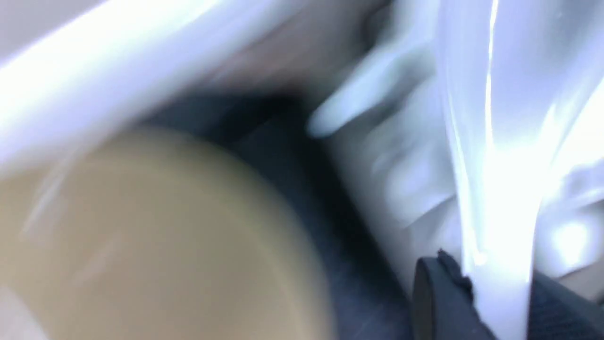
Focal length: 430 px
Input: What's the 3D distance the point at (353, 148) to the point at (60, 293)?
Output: 20.1 cm
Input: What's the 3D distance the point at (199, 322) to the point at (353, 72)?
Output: 18.2 cm
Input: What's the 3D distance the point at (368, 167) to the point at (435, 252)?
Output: 6.7 cm
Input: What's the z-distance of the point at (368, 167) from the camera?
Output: 27.2 cm
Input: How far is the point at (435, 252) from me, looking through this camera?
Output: 26.7 cm
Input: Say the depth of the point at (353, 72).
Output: 26.5 cm
